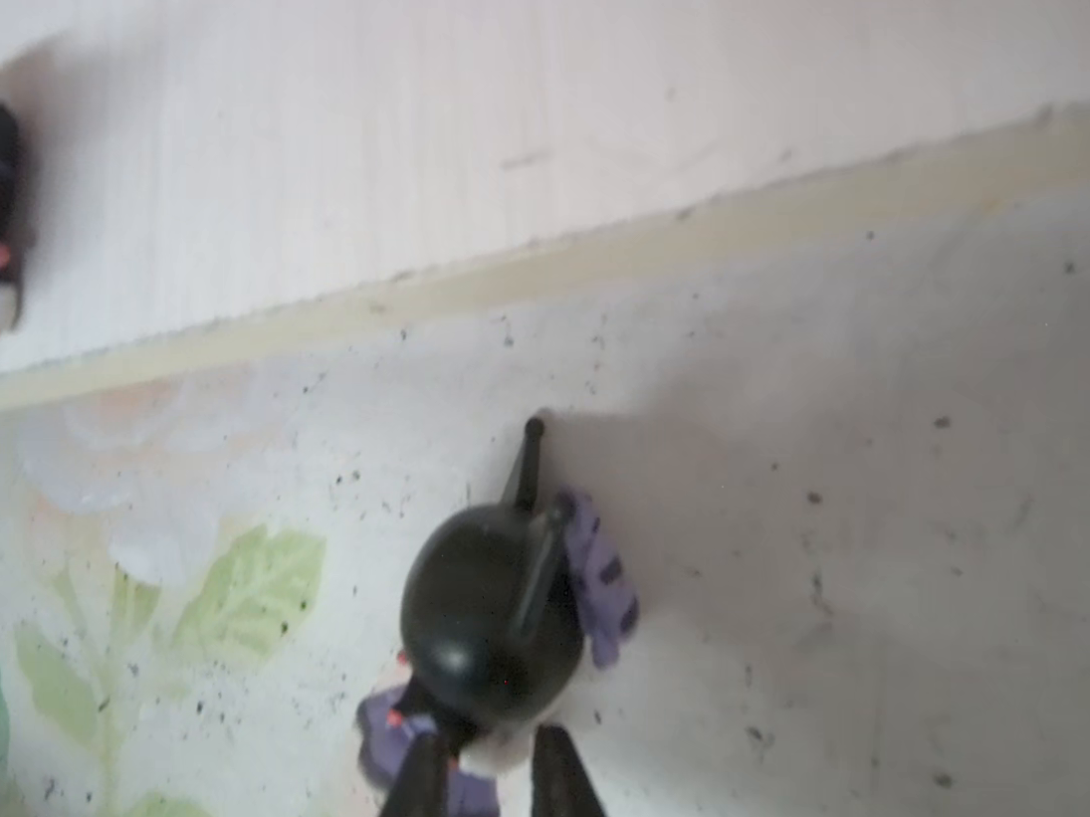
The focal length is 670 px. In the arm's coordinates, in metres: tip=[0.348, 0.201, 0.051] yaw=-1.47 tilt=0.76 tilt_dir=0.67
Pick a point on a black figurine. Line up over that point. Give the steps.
Black figurine: at (481, 632)
Spot straight below the gripper: (574, 691)
Error right in the image ≈ -0.005 m
Error up in the image ≈ 0.015 m
Image right, in the arm's axes = (cos(yaw), sin(yaw)) = (cos(-1.47), sin(-1.47)) = (0.101, -0.995)
Image up, in the arm's axes = (-sin(yaw), cos(yaw)) = (0.995, 0.101)
Move = error right * image right + error up * image up = -0.005 * (0.101, -0.995) + 0.015 * (0.995, 0.101) = (0.014, 0.006) m
Target = tip + move = (0.348, 0.201) + (0.014, 0.006) = (0.362, 0.207) m
Length of the move = sqrt(0.014^2 + 0.006^2) = 0.015 m
Lined up before moving (within 0.02 m)? 0.015 < 0.02, so yes
